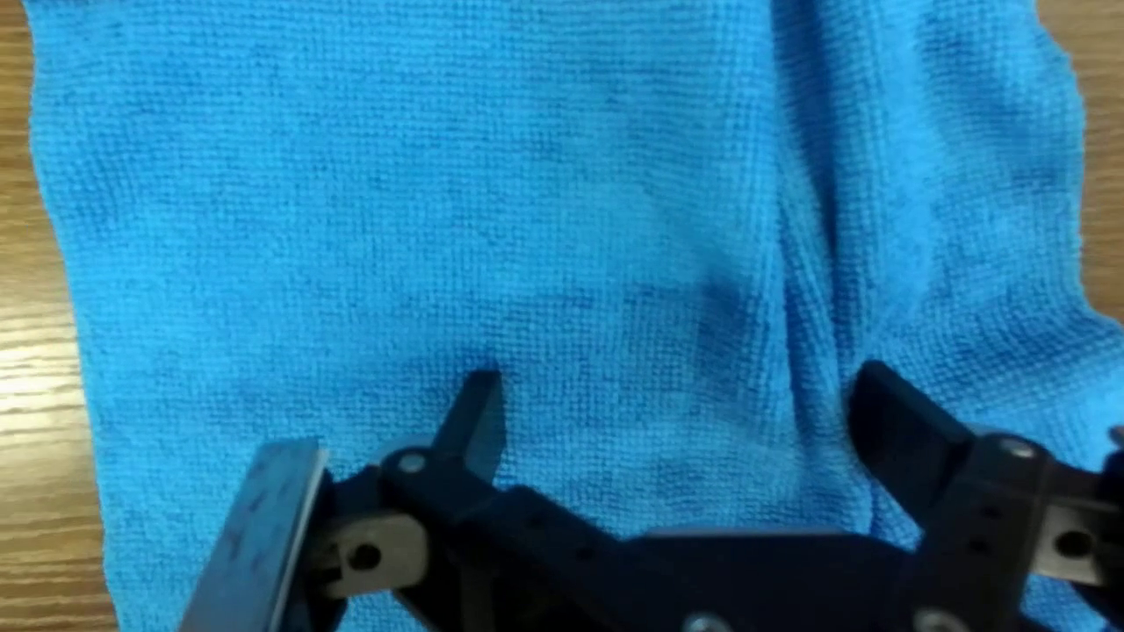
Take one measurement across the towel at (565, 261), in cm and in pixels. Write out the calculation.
Real size ≈ 24.7 cm
Endpoints: (75, 317), (1078, 203)
Size in pixels = √((1078 − 75)² + (317 − 203)²) = 1009 px
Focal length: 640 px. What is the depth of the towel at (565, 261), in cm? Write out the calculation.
Distance from the camera = focal length × real size ÷ size in pixels = 640 × 24.7 ÷ 1009 = 15.7 cm
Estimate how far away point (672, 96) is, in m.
0.145
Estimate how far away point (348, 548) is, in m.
0.108
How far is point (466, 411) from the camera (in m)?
0.133
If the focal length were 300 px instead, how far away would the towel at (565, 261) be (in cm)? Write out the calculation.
Distance from the camera = focal length × real size ÷ size in pixels = 300 × 24.7 ÷ 1009 = 7.3 cm
